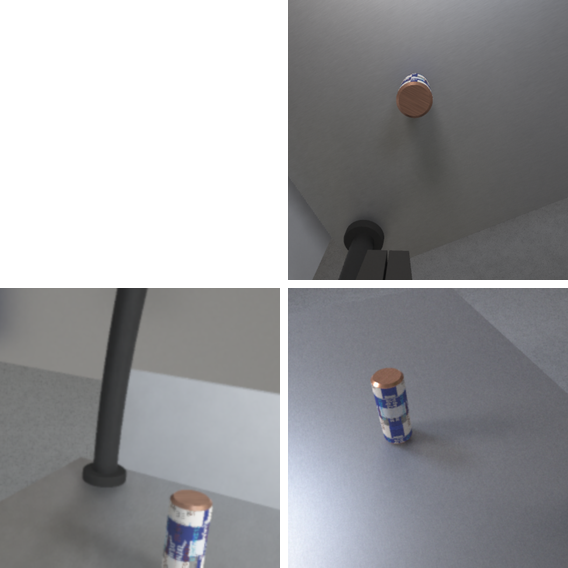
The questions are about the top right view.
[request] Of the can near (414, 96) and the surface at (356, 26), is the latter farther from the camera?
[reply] yes
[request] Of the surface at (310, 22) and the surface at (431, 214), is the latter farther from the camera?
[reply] yes
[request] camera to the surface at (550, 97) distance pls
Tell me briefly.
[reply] Somewhere near 20.8 inches.
